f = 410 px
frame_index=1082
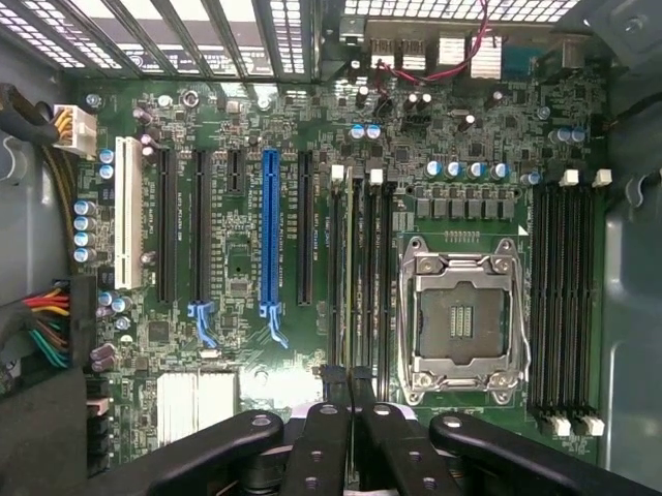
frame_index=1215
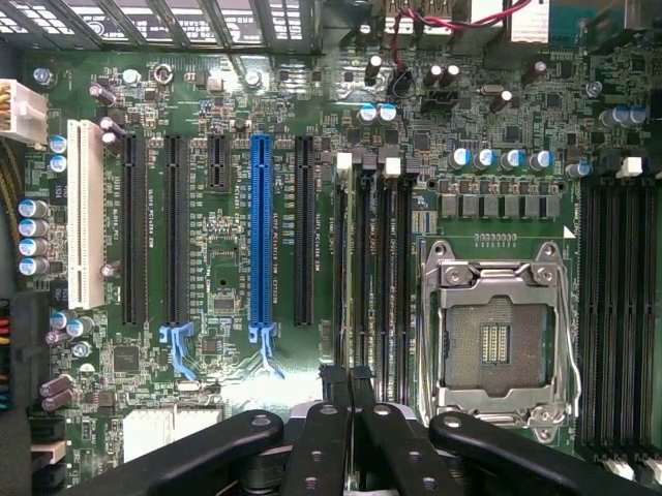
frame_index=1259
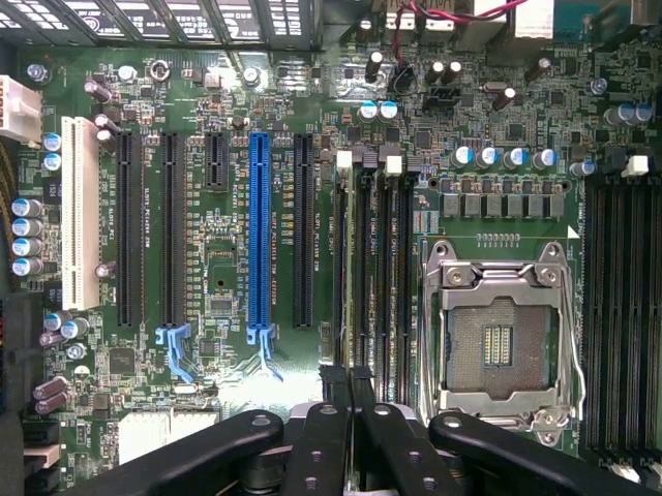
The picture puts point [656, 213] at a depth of 20.1 centimeters.
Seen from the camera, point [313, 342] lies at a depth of 19.8 centimeters.
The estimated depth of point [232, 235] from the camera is 19.6 centimeters.
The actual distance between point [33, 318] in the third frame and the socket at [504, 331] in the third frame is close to 22.1 centimeters.
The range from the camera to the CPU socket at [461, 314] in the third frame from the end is 24.8 centimeters.
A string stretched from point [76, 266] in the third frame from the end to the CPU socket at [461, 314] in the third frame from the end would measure 23.3 centimeters.
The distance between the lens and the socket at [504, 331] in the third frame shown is 19.9 centimeters.
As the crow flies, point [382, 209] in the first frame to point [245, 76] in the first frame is 11.2 centimeters.
